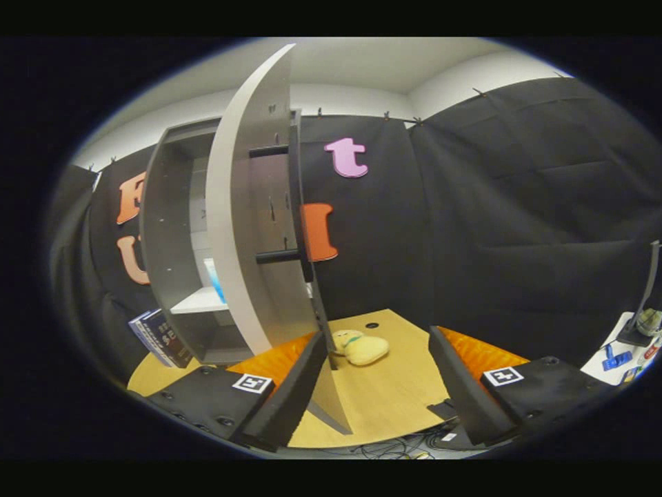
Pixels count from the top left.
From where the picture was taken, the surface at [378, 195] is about 1189 millimetres away.
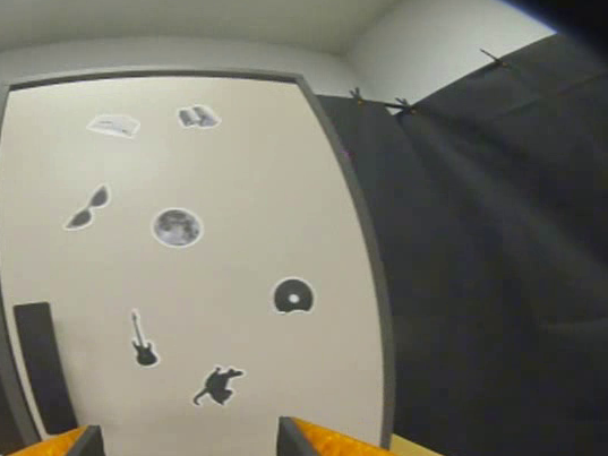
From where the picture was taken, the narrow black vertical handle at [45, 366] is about 228 millimetres away.
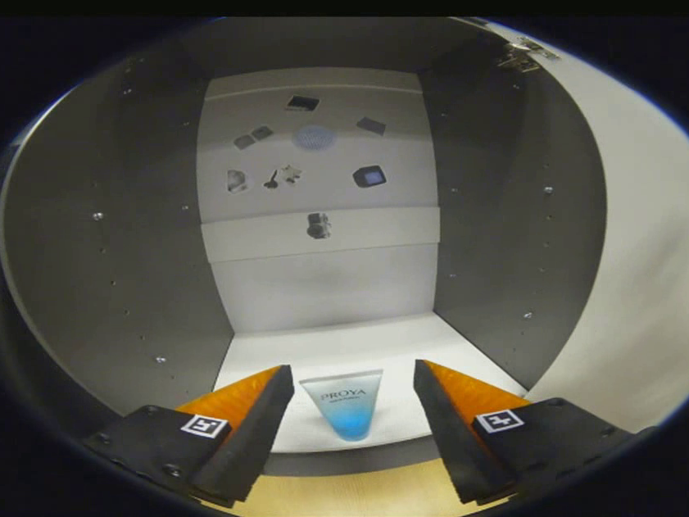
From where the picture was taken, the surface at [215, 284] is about 410 millimetres away.
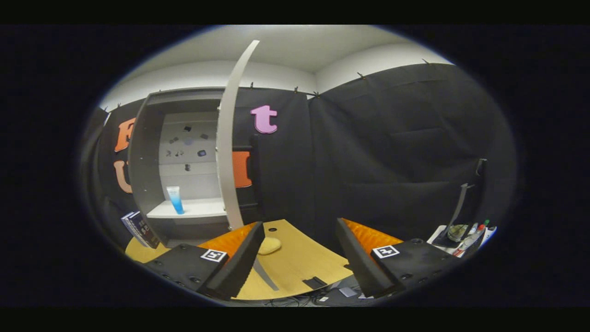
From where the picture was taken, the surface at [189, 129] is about 683 millimetres away.
